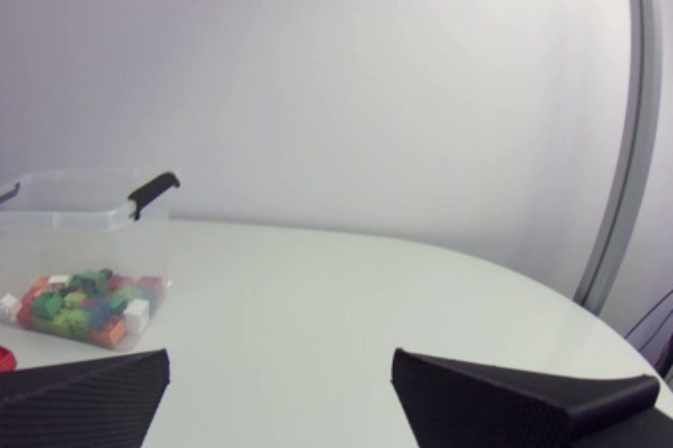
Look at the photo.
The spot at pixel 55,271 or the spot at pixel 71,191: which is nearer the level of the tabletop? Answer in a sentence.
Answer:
Of the spot at pixel 55,271 and the spot at pixel 71,191, the spot at pixel 55,271 is lower.
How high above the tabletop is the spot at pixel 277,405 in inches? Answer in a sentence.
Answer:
Measured up from the tabletop, the spot at pixel 277,405 is at 0.0 inches.
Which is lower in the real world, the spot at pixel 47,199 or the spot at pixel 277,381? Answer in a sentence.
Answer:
The one that's lower is the spot at pixel 277,381.
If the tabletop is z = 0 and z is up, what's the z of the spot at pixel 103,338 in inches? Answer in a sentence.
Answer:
Measured up from the tabletop, the spot at pixel 103,338 is at 0.7 inches.
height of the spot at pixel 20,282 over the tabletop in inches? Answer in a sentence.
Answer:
The spot at pixel 20,282 is 3.3 inches above the tabletop.
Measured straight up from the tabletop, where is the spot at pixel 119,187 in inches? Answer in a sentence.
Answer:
Relative to the tabletop, the height of the spot at pixel 119,187 is 6.0 inches.
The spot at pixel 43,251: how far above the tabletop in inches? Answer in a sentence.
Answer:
Measured up from the tabletop, the spot at pixel 43,251 is at 5.3 inches.
